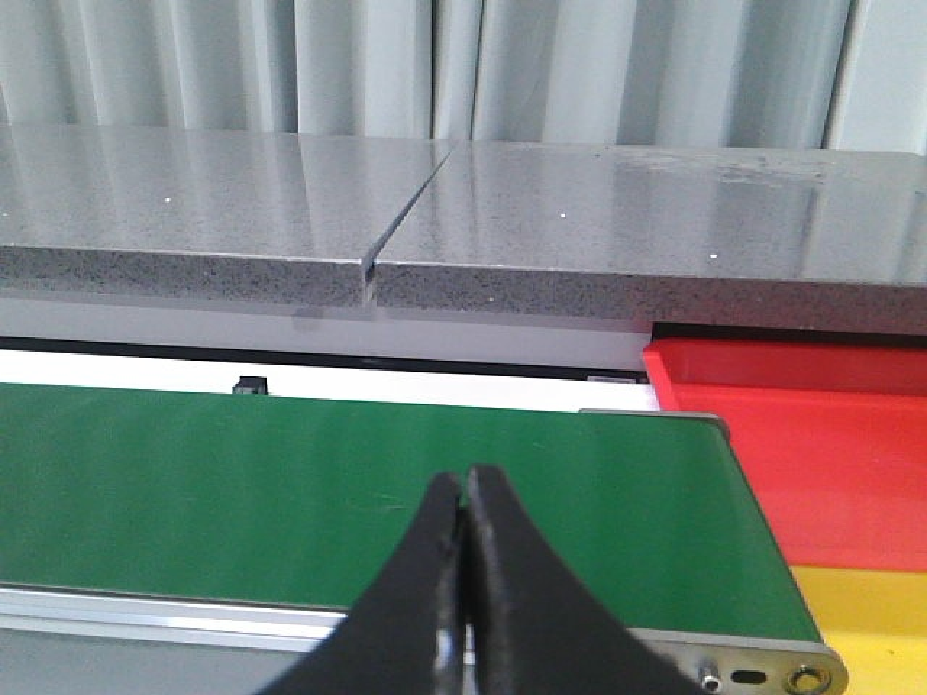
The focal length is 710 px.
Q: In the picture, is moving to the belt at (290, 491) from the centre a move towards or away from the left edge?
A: towards
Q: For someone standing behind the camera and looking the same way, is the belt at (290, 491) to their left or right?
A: left
